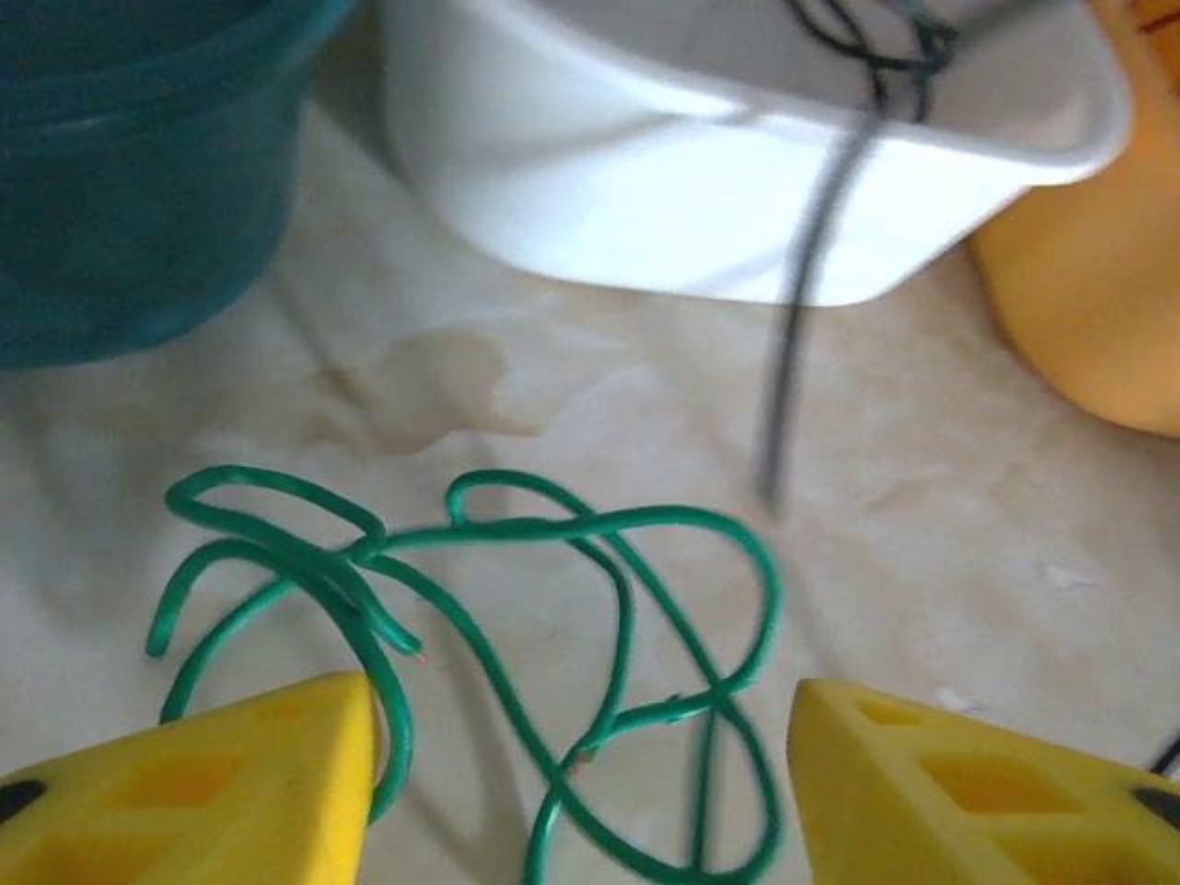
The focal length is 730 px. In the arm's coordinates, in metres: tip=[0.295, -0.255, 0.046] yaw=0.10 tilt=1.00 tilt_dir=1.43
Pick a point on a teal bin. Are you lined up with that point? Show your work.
Teal bin: pixel (150, 111)
Going straight down, the gripper lands at: (513, 741)
Gap right in the image ~ -0.060 m
Gap up in the image ~ 0.051 m
Image right, in the arm's axes = (cos(yaw), sin(yaw)) = (cos(0.10), sin(0.10)) = (0.995, 0.100)
Image up, in the arm's axes = (-sin(yaw), cos(yaw)) = (-0.100, 0.995)
Move = gap right * image right + gap up * image up = -0.060 * (0.995, 0.100) + 0.051 * (-0.100, 0.995) = (-0.065, 0.045) m
Target = tip + move = (0.295, -0.255) + (-0.065, 0.045) = (0.230, -0.210) m
Length of the move = sqrt((-0.065)**2 + 0.045**2) = 0.079 m
Lined up (within 0.02 m)? 0.079 >= 0.02, so no
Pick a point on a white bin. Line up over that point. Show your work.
White bin: pixel (613, 142)
Going straight down, the gripper lands at: (513, 741)
Gap right in the image ~ -0.002 m
Gap up in the image ~ 0.086 m
Image right, in the arm's axes = (cos(yaw), sin(yaw)) = (cos(0.10), sin(0.10)) = (0.995, 0.100)
Image up, in the arm's axes = (-sin(yaw), cos(yaw)) = (-0.100, 0.995)
Move = gap right * image right + gap up * image up = -0.002 * (0.995, 0.100) + 0.086 * (-0.100, 0.995) = (-0.011, 0.085) m
Target = tip + move = (0.295, -0.255) + (-0.011, 0.085) = (0.284, -0.170) m
Length of the move = sqrt((-0.011)**2 + 0.085**2) = 0.086 m
Already lined up (within 0.02 m)? 0.086 >= 0.02, so no
